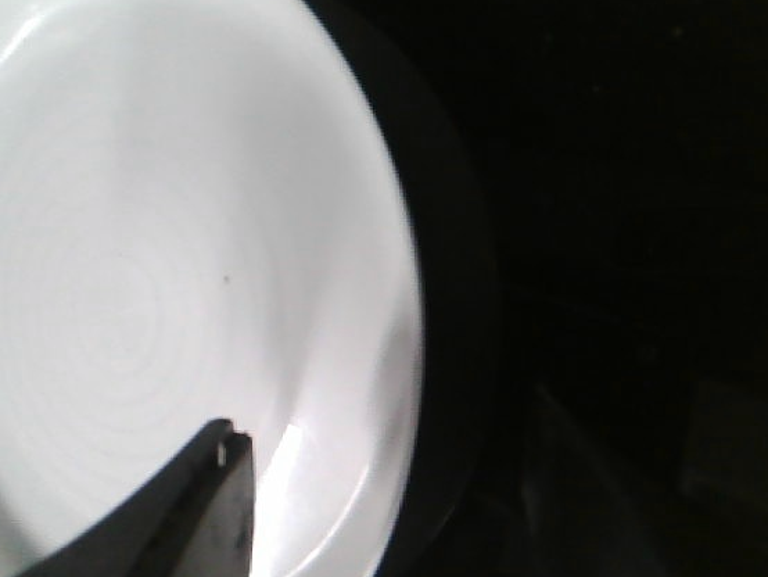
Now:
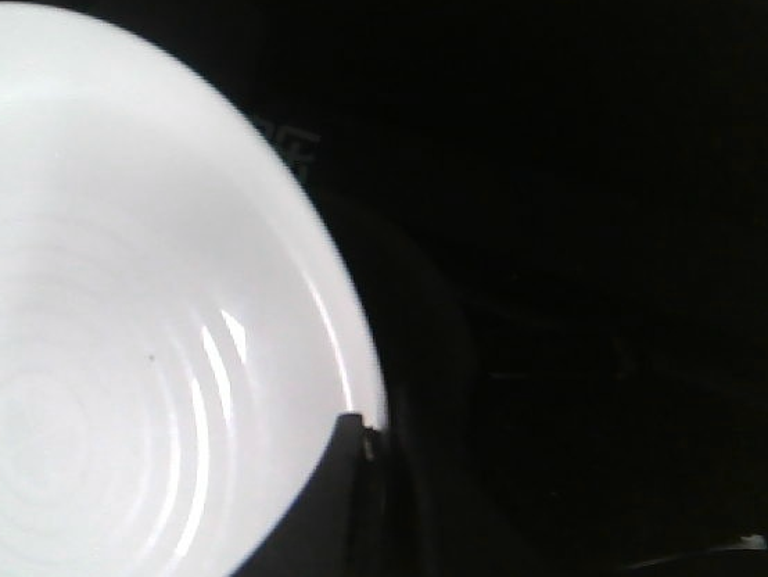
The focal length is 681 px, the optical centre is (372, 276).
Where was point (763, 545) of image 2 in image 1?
out of view
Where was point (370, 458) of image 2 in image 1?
on the gripper
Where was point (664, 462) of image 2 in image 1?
out of view
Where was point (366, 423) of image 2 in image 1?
on the gripper
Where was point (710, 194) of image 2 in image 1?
out of view
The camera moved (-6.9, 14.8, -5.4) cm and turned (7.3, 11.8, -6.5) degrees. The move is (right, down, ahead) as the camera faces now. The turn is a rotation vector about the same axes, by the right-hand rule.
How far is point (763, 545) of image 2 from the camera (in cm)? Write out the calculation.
Same point in image 1: out of view, so can't triangulate
Depth ≈ 15.6 cm
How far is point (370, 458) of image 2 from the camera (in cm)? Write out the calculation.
Same point in image 1: it moves with the camera, so can't triangulate
Depth ≈ 9.5 cm
